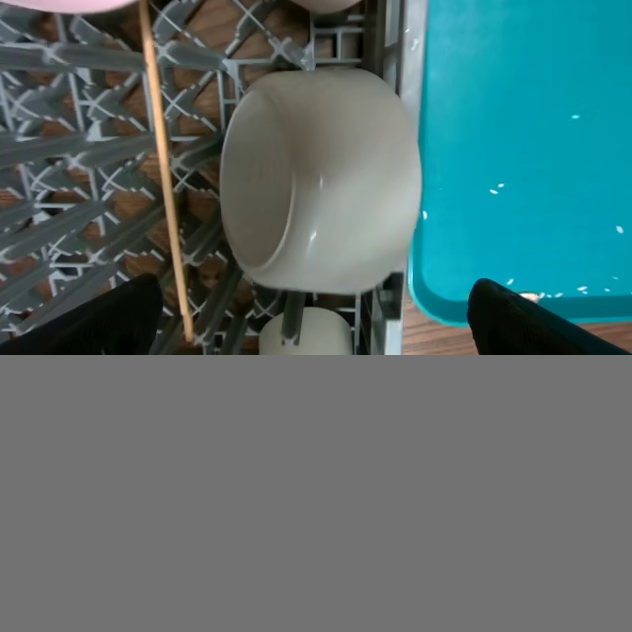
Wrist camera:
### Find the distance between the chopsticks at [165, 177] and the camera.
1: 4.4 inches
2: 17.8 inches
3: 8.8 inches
3

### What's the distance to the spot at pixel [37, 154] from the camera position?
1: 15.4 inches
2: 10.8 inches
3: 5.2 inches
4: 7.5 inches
4

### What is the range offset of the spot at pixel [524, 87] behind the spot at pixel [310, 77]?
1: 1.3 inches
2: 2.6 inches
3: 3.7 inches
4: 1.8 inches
3

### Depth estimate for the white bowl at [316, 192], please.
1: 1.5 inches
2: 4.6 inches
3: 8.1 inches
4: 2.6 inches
2

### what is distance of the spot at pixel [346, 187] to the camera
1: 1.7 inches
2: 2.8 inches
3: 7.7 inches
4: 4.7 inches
4

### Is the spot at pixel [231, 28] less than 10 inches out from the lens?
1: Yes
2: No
1

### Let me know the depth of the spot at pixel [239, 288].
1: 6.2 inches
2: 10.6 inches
2

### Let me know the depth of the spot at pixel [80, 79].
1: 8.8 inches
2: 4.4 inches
1

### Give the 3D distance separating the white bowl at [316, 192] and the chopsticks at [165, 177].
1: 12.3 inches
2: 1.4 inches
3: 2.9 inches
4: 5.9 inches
4

